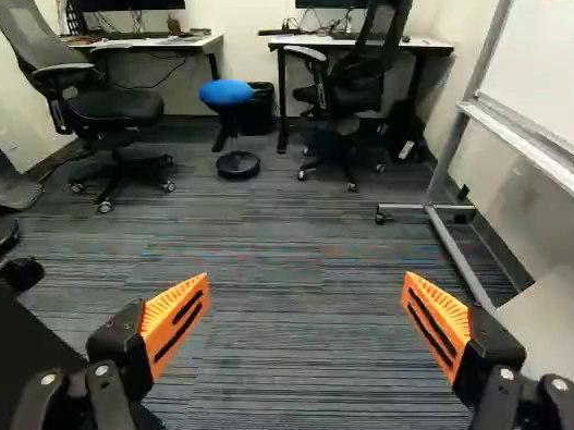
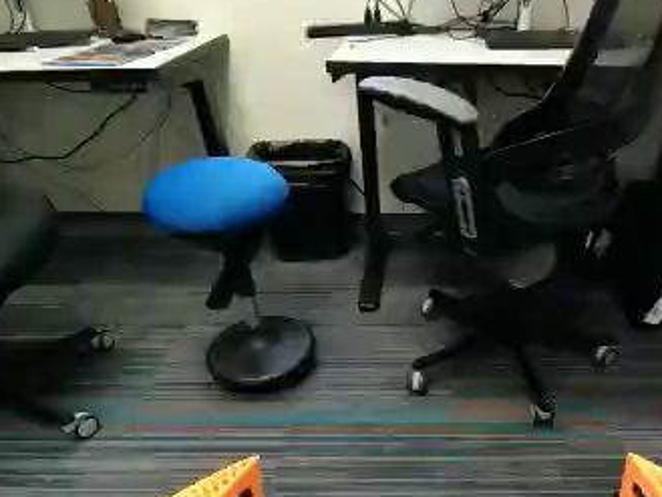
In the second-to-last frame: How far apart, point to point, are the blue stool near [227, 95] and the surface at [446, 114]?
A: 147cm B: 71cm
A
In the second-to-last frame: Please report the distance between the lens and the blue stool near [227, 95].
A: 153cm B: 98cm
A
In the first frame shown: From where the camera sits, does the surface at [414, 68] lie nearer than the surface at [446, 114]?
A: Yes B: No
B
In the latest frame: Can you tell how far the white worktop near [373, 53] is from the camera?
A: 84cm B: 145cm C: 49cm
B
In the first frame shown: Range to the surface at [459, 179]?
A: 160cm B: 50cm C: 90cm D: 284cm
A
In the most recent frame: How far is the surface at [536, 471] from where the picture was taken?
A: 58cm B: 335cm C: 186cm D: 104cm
D
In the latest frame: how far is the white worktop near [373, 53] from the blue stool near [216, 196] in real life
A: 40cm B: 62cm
B
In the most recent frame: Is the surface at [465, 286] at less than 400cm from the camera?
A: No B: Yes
B
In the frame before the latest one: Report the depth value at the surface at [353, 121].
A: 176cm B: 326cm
A
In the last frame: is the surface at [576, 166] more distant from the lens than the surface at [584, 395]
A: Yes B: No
B
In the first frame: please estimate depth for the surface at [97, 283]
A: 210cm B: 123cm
B
